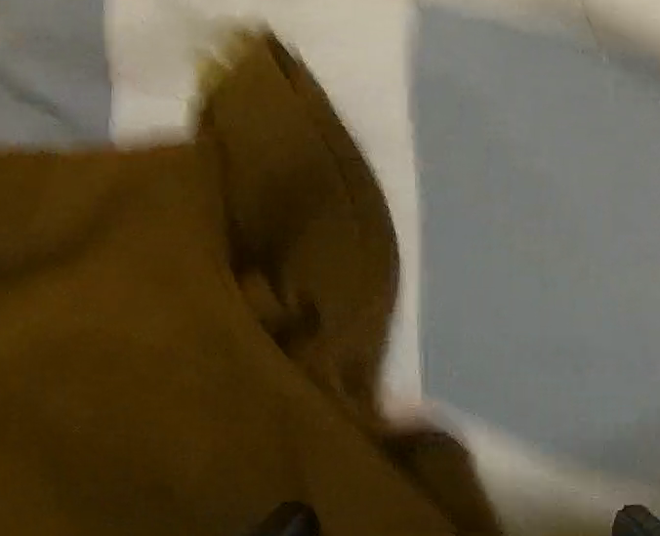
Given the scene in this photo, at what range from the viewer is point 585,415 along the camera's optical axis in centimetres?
17.1

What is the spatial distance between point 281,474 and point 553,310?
3.22 inches

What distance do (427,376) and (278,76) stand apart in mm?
113

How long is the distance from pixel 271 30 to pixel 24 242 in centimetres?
11.7

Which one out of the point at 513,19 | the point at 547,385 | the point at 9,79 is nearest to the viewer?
the point at 547,385

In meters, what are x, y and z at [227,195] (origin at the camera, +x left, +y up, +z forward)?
(0.031, 0.022, 0.219)

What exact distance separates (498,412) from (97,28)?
0.235m

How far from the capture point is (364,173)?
0.727 ft

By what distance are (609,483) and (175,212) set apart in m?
0.146

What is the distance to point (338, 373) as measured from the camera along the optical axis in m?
0.185

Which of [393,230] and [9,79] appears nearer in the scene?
[393,230]

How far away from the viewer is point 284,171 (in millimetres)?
220

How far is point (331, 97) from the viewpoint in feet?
0.808

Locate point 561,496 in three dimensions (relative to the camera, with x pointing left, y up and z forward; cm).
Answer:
(-5.6, -5.5, 16.5)

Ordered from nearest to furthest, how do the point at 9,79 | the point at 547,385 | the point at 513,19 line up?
the point at 547,385
the point at 513,19
the point at 9,79

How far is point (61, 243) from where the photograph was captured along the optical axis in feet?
0.764

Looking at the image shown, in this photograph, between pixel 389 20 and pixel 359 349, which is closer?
pixel 359 349

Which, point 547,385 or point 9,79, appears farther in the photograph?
point 9,79

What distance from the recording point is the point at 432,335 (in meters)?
0.198

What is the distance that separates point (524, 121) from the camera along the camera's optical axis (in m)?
0.211

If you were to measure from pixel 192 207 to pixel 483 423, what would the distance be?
10.6 centimetres

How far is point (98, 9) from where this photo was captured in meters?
0.299

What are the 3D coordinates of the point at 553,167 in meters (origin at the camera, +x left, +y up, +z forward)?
(-0.063, 0.030, 0.201)
